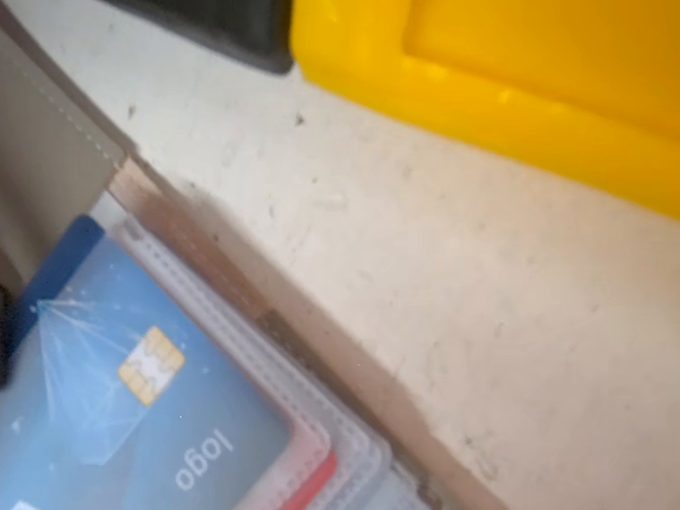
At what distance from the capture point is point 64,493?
9.8 cm

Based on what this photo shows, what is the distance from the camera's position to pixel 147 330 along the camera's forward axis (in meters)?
0.102

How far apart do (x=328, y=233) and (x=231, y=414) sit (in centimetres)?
3.5

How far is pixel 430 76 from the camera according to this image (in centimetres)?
7.9

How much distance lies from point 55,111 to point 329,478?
0.091 metres

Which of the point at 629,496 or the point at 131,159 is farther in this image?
the point at 131,159

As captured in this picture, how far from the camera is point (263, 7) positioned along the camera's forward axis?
0.083 meters

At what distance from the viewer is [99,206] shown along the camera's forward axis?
11.9 centimetres

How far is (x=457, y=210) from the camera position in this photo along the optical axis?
0.358ft

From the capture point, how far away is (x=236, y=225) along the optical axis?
115 mm

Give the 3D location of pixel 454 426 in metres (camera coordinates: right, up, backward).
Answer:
(0.019, -0.027, -0.104)

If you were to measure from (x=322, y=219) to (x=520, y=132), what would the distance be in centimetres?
4.2

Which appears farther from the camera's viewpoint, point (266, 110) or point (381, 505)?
point (266, 110)

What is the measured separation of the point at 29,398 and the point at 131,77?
63mm

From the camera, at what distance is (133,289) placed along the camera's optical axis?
0.340 ft

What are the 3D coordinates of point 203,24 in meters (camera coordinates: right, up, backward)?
(-0.020, 0.030, -0.089)

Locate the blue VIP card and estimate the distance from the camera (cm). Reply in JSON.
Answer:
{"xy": [82, 495], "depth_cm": 9.7}

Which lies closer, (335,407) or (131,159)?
(335,407)
